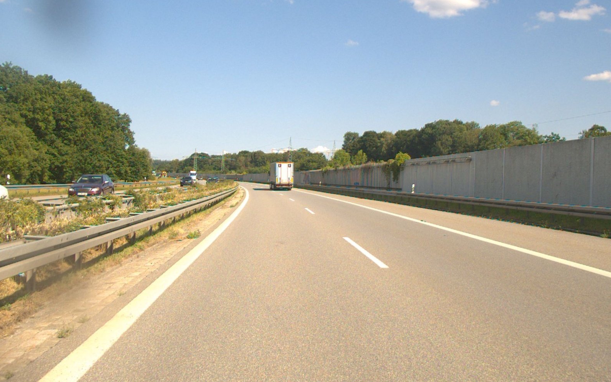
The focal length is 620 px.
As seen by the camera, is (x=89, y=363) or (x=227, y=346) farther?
(x=227, y=346)

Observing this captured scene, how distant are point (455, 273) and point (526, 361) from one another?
16.1ft

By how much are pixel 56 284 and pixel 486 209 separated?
2368 centimetres

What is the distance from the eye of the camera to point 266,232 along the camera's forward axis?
723 inches

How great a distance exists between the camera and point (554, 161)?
25930mm

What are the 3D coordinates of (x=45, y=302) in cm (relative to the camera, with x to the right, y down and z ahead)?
(-315, 129, 750)

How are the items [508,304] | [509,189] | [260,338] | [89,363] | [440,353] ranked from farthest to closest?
[509,189]
[508,304]
[260,338]
[440,353]
[89,363]

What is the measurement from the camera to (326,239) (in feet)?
53.3

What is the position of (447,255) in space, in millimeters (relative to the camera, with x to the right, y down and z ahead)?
(2909, 1252, 12934)

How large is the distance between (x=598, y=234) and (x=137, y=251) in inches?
498

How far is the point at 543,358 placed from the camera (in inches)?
216

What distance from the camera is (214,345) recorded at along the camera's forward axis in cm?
579

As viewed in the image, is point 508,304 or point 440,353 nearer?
point 440,353

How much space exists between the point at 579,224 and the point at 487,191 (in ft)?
41.7

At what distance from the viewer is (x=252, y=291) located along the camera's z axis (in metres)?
8.58

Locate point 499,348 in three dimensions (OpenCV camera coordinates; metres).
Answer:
(1.76, 1.37, 5.75)

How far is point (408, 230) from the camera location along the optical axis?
63.1 feet

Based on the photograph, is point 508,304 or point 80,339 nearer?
point 80,339

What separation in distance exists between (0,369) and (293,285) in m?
4.65

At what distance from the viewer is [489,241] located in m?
16.0

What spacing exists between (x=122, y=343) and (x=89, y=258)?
538 cm

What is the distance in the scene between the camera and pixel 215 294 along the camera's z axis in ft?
27.6

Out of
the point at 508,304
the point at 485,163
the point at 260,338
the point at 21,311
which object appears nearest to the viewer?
the point at 260,338
